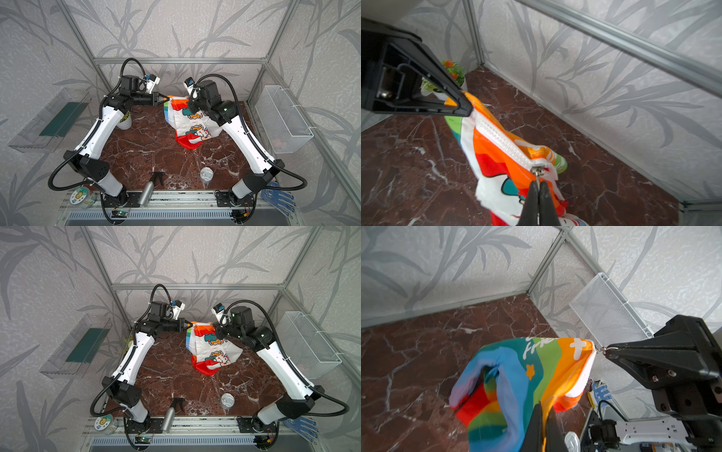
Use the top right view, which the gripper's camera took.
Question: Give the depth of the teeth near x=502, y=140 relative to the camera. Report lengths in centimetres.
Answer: 11.3 cm

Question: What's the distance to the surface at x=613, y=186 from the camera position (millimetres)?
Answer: 493 mm

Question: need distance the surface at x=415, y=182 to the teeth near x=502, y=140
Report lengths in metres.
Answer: 0.506 m

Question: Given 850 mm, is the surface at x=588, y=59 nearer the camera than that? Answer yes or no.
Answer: yes

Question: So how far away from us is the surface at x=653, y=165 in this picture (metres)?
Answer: 0.520 m

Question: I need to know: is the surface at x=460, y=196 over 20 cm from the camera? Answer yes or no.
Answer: yes

